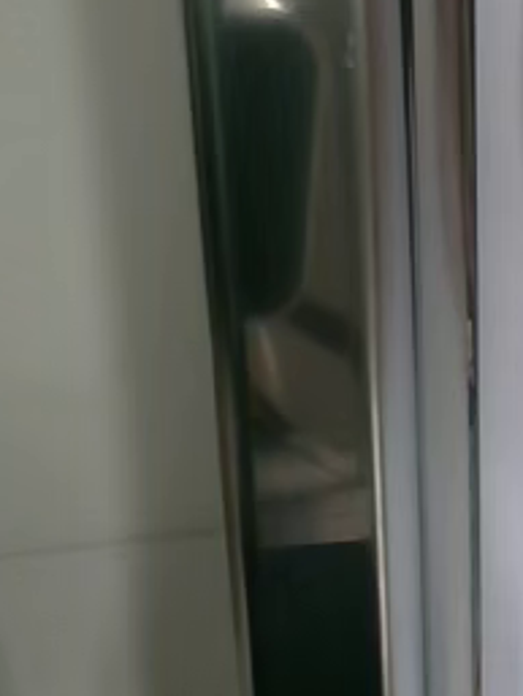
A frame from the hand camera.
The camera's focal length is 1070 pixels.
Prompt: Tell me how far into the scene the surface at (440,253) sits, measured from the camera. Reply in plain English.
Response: In this image, the depth of the surface at (440,253) is roughly 0.097 m.

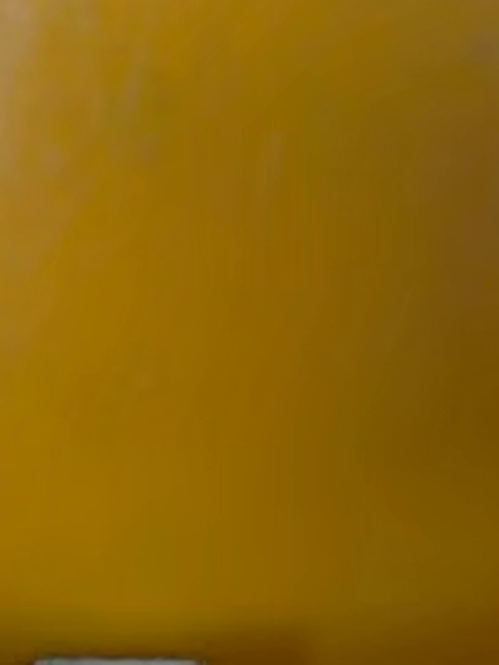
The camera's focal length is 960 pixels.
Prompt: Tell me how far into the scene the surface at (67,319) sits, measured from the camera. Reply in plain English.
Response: In this image, the depth of the surface at (67,319) is roughly 0.097 m.

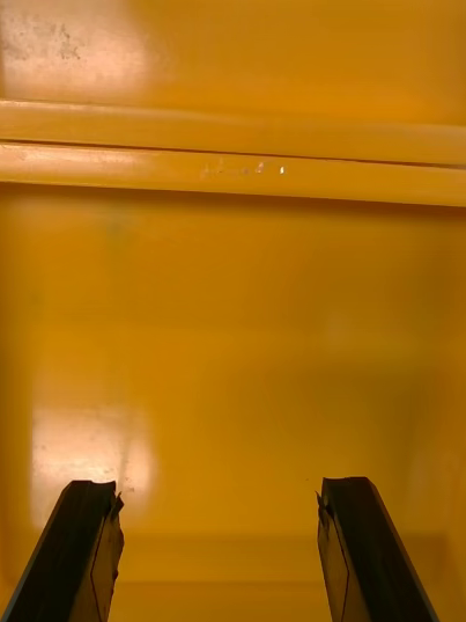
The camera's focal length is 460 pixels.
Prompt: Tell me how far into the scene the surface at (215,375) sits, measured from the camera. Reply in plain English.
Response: In this image, the depth of the surface at (215,375) is roughly 0.274 m.

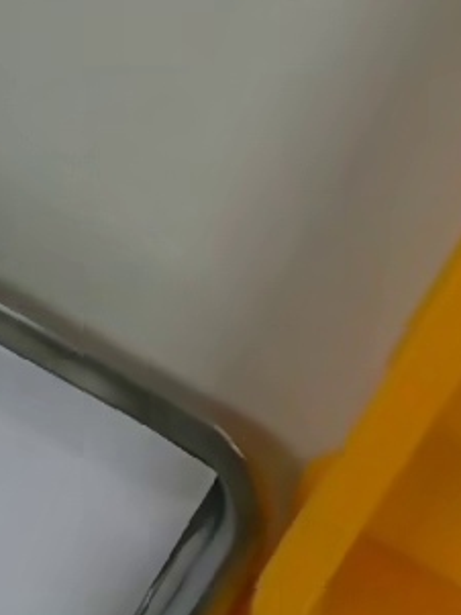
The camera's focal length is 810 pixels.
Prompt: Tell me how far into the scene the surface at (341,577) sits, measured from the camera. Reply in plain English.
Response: In this image, the depth of the surface at (341,577) is roughly 0.249 m.

